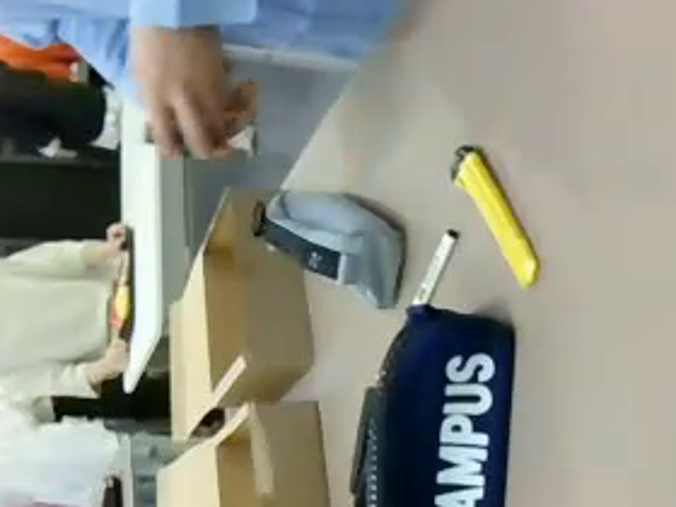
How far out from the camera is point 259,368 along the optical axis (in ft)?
3.364

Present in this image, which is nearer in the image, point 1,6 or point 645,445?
point 645,445

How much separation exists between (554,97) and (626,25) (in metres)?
0.089

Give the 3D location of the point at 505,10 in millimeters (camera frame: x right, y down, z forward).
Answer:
(132, -194, 677)

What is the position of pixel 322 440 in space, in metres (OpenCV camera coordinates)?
(-0.018, 0.215, 1.002)

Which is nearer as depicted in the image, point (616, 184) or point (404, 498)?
point (616, 184)

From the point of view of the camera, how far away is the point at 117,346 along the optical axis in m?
2.753

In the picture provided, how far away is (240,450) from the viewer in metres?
1.153

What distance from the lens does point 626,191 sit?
536 mm

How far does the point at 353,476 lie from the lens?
0.835m

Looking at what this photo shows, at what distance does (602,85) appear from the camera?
0.564 m

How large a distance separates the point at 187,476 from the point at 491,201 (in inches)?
28.53

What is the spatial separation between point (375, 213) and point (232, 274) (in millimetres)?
457

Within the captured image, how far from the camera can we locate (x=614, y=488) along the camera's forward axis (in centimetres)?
52.7

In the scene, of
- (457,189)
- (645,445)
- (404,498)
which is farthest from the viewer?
(457,189)

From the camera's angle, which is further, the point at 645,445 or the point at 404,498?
the point at 404,498

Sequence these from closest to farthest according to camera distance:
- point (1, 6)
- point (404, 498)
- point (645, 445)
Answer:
point (645, 445), point (404, 498), point (1, 6)

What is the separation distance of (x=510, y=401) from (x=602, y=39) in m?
0.272

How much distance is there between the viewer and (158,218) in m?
2.490

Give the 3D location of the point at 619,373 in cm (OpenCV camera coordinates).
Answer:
(17.7, 7.2, 53.4)

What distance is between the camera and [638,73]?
529 millimetres

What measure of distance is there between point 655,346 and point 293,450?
1.851 ft

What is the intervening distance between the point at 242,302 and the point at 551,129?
1.686 ft
